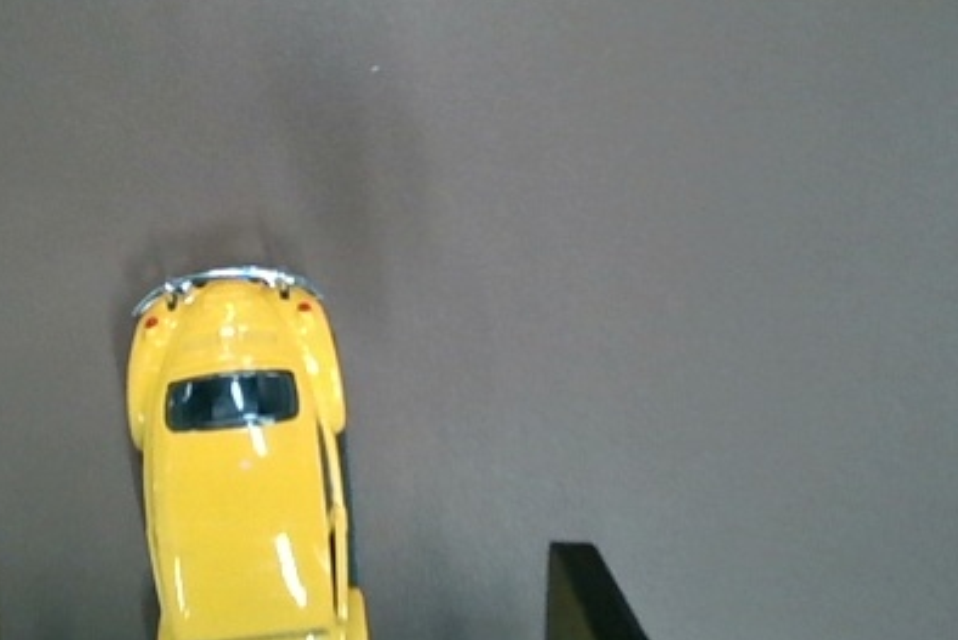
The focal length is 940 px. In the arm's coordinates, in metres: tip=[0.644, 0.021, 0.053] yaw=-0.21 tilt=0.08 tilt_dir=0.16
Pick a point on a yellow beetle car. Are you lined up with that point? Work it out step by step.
Yellow beetle car: pixel (234, 400)
Going straight down, the gripper lands at: (276, 500)
Gap right in the picture: about -0.008 m
Gap up in the picture: about 0.021 m
Picture right, in the arm's axes = (cos(yaw), sin(yaw)) = (cos(-0.21), sin(-0.21)) = (0.978, -0.208)
Picture up, in the arm's axes = (-sin(yaw), cos(yaw)) = (0.208, 0.978)
Move = gap right * picture right + gap up * picture up = -0.008 * (0.978, -0.208) + 0.021 * (0.208, 0.978) = (-0.003, 0.022) m
Target = tip + move = (0.644, 0.021) + (-0.003, 0.022) = (0.641, 0.043) m
Length of the move = sqrt((-0.003)^2 + 0.022^2) = 0.022 m
Lined up (within 0.02 m)? 0.022 >= 0.02, so no
